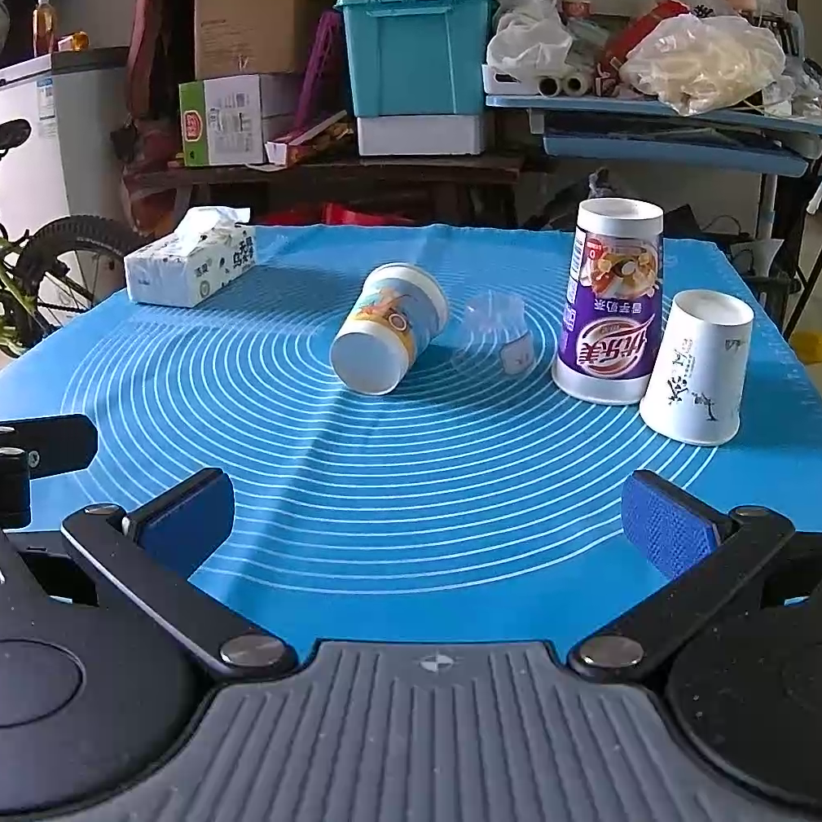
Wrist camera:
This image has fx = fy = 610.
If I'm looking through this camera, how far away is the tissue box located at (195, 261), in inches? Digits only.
21.5
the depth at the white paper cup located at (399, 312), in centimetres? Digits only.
39.9
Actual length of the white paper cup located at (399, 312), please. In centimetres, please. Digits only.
9.8
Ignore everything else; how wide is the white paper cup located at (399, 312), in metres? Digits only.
0.055
